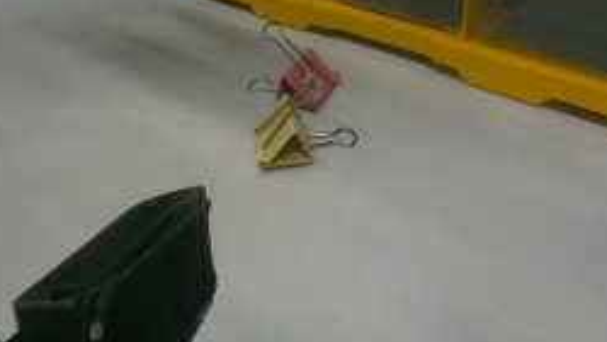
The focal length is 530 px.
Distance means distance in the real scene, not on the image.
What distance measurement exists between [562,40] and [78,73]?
312 mm

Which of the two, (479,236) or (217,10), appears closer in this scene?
(479,236)

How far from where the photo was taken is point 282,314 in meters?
0.208

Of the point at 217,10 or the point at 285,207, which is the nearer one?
the point at 285,207

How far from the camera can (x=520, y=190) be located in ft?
0.813

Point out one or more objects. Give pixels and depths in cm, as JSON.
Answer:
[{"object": "red clip", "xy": [309, 78], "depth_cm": 32.7}]

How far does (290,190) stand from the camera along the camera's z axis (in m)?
0.266

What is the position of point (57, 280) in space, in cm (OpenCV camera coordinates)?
(-3.1, 1.4, 7.2)

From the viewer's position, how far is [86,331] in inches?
2.62

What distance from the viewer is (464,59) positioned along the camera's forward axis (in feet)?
1.061

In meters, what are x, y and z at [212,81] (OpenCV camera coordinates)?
(-0.058, -0.058, 0.358)

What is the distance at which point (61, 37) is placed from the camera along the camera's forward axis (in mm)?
428

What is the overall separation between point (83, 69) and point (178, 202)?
33.0 centimetres

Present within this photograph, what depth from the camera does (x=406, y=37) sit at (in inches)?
13.86

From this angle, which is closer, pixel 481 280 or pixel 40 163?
pixel 481 280

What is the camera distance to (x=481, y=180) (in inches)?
10.12

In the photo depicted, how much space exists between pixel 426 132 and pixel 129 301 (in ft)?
0.796

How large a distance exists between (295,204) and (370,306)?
0.070 metres
